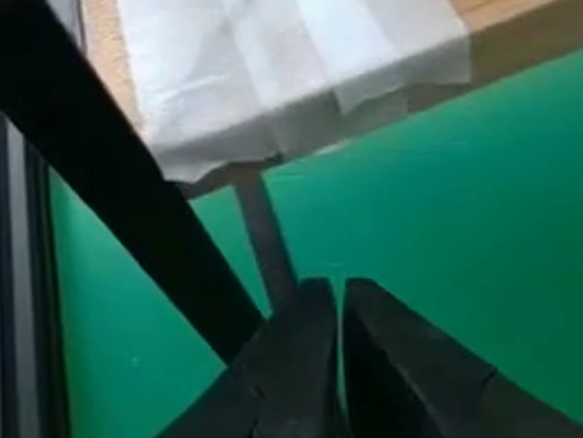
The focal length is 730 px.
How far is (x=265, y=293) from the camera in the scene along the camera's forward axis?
0.245m

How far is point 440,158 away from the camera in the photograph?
0.840 ft

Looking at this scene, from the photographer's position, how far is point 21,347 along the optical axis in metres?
0.240

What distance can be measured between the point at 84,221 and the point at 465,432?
24.0 cm

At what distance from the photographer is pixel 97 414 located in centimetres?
23.8

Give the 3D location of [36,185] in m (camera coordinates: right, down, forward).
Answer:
(-0.101, -0.014, 0.285)

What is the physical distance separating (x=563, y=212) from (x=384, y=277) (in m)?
0.060

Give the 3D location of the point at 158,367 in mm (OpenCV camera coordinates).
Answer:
(-44, 49, 241)

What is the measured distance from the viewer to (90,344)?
0.252 m

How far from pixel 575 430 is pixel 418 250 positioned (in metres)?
0.177

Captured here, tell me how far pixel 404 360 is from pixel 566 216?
173 mm

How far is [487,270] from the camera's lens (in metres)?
0.230

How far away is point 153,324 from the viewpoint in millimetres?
250

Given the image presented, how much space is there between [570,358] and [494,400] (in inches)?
6.10

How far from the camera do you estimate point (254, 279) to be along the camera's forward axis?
0.249 meters

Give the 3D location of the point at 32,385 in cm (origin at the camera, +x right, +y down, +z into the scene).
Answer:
(-8.3, 5.3, 23.3)

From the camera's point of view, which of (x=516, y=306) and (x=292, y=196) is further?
(x=292, y=196)

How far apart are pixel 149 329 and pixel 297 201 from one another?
0.224 feet

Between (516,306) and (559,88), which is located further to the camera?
(559,88)

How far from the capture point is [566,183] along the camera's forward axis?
0.238 meters
